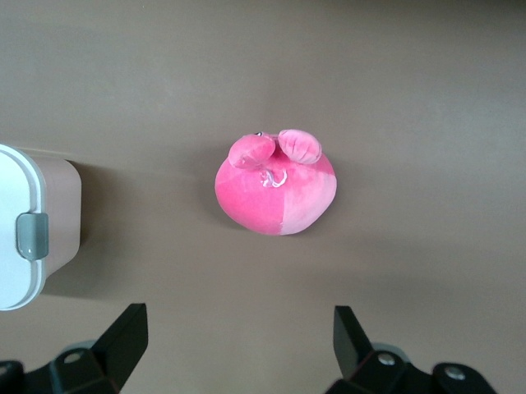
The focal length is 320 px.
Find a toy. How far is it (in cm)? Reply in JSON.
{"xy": [276, 180], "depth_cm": 41.6}
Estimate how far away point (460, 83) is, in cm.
53.6
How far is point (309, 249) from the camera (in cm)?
58.5
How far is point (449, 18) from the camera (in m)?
0.52
